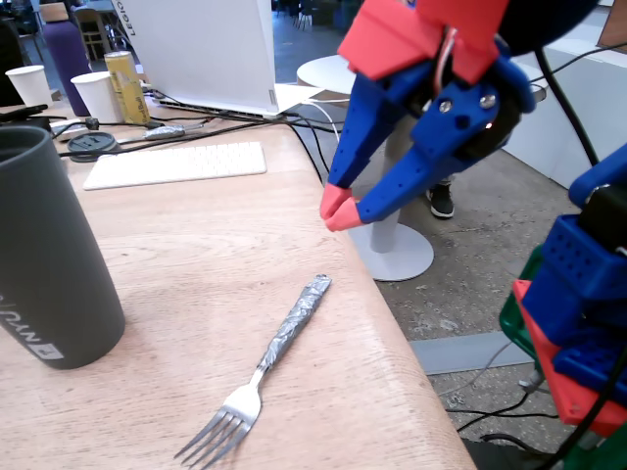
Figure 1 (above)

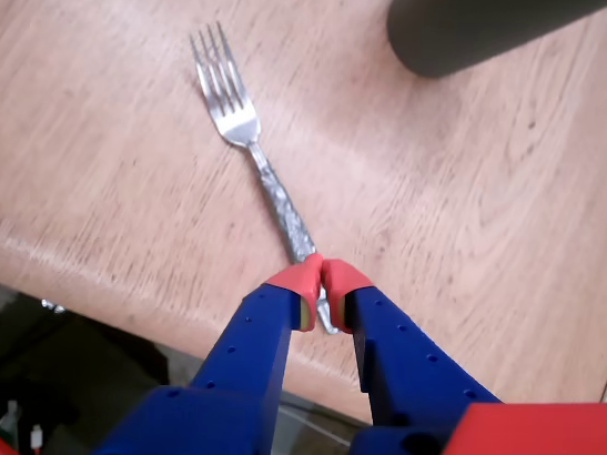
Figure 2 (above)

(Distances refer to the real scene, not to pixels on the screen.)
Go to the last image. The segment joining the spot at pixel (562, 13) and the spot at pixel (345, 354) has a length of 167 millimeters.
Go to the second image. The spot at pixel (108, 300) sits 274 millimeters from the camera.
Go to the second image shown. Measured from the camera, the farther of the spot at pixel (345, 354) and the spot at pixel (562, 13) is the spot at pixel (345, 354).
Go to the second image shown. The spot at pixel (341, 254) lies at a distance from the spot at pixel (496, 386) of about 119 millimeters.
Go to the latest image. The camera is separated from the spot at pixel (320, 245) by 316 millimeters.
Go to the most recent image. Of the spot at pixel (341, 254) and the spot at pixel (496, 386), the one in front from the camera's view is the spot at pixel (341, 254).
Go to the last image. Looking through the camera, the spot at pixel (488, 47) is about 289 millimeters away.
